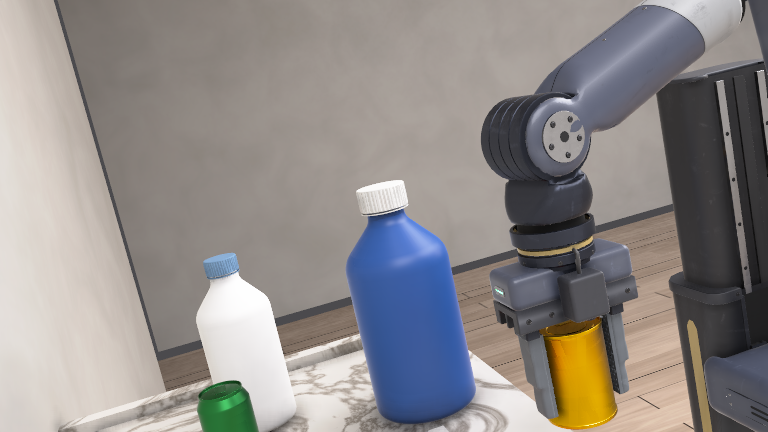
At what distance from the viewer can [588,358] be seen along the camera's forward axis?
2.000ft

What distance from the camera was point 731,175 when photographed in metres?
0.940

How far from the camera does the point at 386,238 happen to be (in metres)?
0.965

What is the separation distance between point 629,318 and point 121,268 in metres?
2.345

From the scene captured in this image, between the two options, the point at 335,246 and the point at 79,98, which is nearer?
the point at 79,98

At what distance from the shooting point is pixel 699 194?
37.72 inches

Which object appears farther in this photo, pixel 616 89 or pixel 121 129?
pixel 121 129

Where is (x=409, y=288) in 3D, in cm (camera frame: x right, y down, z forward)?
(3.3, 9.4, 94.7)

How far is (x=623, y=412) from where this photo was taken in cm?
266.4

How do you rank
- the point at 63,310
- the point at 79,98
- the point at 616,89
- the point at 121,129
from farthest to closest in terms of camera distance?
the point at 121,129 → the point at 79,98 → the point at 63,310 → the point at 616,89

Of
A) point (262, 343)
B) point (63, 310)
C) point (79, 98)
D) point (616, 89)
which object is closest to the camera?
point (616, 89)

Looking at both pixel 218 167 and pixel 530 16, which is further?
pixel 530 16

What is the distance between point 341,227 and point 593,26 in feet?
7.578

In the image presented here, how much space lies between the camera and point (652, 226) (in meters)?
5.058

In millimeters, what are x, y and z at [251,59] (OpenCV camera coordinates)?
(-841, -993, 4641)

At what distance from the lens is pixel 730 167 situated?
3.077ft

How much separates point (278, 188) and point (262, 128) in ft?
1.315

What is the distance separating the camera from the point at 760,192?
961 millimetres

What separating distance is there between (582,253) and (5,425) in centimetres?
79.7

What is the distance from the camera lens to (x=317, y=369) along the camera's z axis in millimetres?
1273

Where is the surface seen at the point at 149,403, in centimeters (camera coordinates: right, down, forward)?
(-39.6, 31.6, 123.4)

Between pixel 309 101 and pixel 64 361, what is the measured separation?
3552mm

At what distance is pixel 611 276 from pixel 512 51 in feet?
15.415
